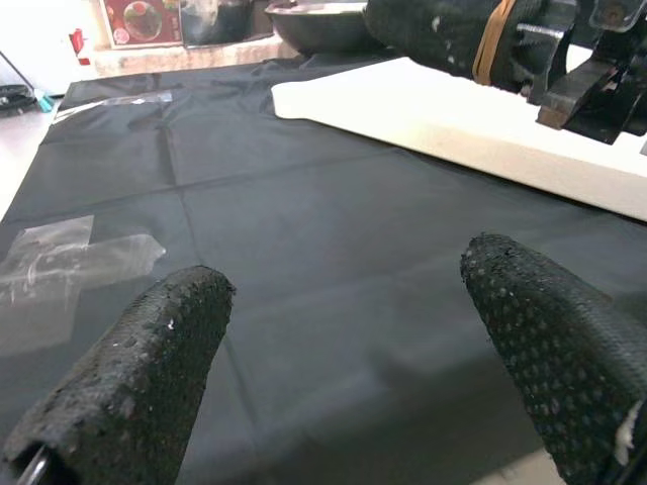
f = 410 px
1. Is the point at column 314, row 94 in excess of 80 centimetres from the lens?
No.
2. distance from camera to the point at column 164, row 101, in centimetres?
Approximately 63.7 centimetres.
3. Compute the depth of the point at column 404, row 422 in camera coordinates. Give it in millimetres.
I'd say 211 millimetres.
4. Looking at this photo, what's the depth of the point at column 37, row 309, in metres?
It's roughly 0.258 metres from the lens.
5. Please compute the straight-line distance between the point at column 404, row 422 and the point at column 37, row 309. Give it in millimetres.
Just about 234 millimetres.
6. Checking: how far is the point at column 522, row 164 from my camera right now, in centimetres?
Its depth is about 36.8 centimetres.
